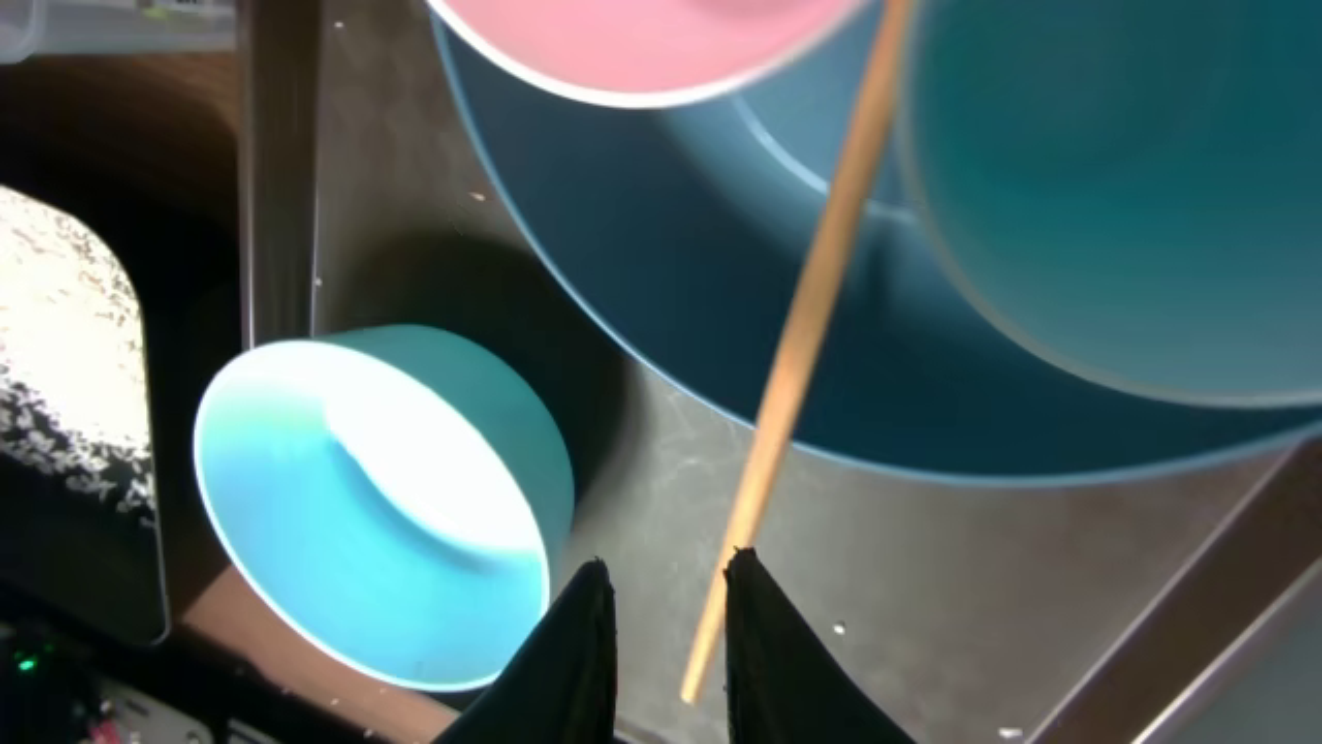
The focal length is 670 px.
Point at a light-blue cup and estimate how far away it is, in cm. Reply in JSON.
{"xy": [383, 457], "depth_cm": 24.4}
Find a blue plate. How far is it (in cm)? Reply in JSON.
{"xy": [668, 199], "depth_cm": 16.1}
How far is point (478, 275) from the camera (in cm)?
20.3
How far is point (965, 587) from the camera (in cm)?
19.6
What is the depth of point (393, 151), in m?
0.20
